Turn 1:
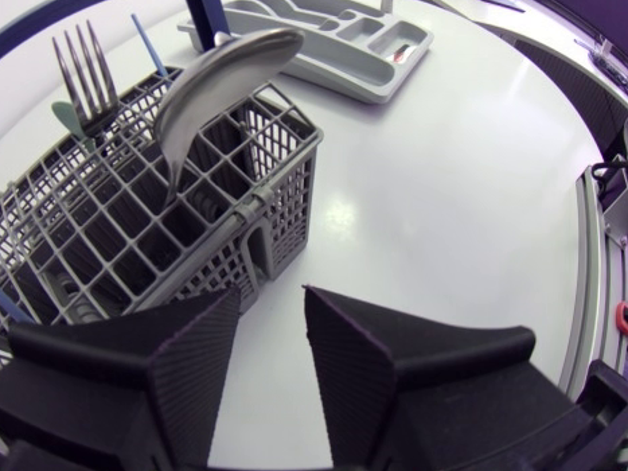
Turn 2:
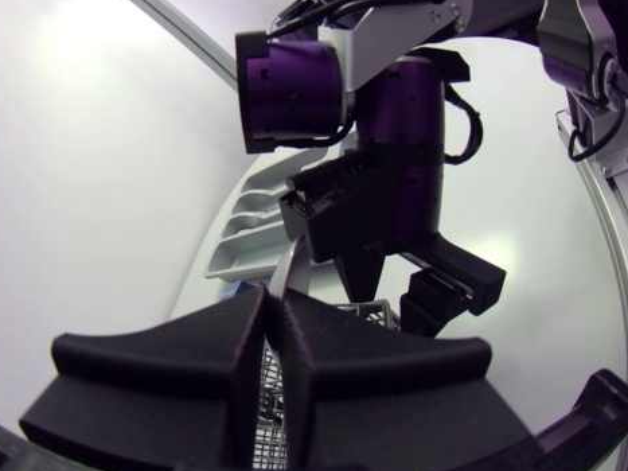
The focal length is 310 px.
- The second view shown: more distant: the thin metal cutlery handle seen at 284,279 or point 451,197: point 451,197
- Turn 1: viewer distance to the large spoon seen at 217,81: 0.07 m
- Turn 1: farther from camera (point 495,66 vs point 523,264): point 495,66
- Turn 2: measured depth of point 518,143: 0.34 m
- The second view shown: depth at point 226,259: 0.64 m
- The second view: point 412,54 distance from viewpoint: 0.14 m
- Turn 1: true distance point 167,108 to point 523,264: 0.32 m
